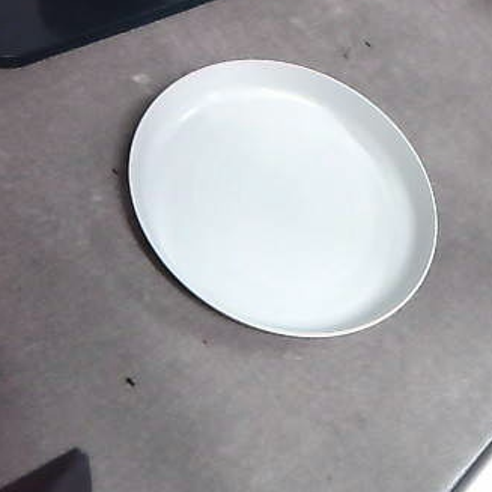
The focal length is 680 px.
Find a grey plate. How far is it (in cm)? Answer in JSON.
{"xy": [282, 193], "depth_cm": 41.6}
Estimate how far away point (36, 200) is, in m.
0.362
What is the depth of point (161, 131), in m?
0.396
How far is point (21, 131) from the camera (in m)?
0.374
